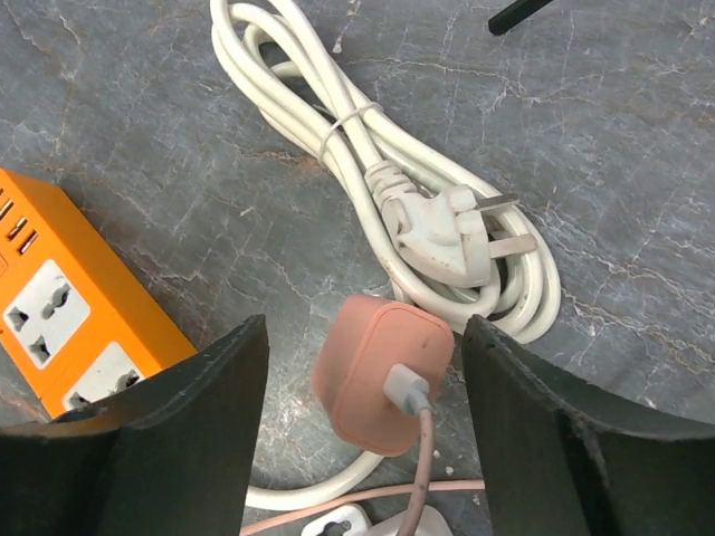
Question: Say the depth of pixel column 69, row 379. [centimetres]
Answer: 19.2 centimetres

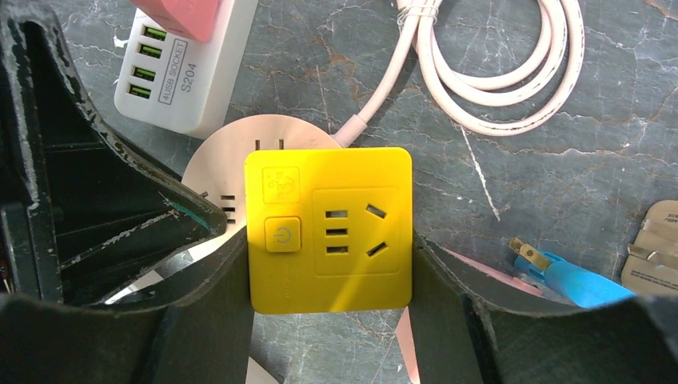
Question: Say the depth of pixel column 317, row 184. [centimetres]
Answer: 12.0 centimetres

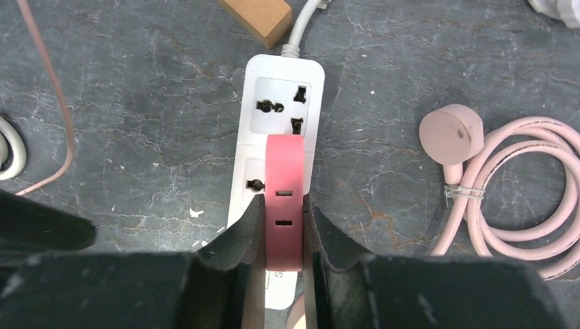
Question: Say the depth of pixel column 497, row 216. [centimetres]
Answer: 20.7 centimetres

